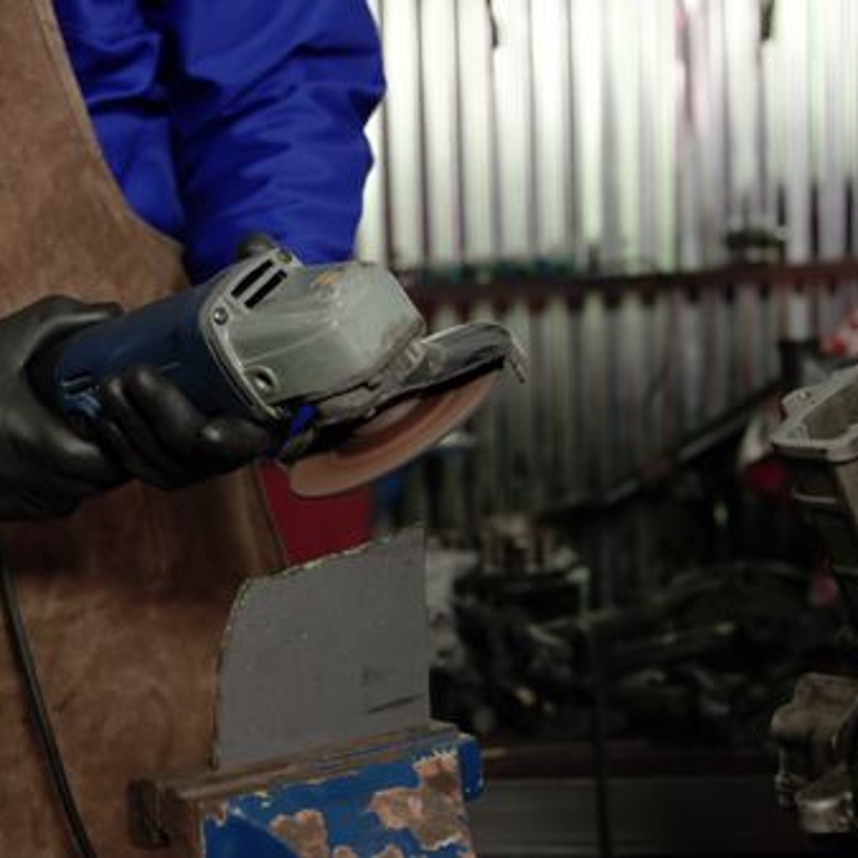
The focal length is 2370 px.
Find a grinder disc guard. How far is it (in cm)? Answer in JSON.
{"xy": [407, 409], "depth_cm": 119.1}
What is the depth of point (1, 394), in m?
1.07
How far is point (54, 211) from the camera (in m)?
1.21
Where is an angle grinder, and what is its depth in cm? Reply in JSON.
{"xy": [300, 364], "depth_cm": 100.0}
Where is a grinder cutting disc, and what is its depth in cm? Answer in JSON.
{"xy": [389, 440], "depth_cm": 121.8}
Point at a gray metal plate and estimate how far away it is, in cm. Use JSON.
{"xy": [326, 653], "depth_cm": 106.4}
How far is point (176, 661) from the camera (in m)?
1.24
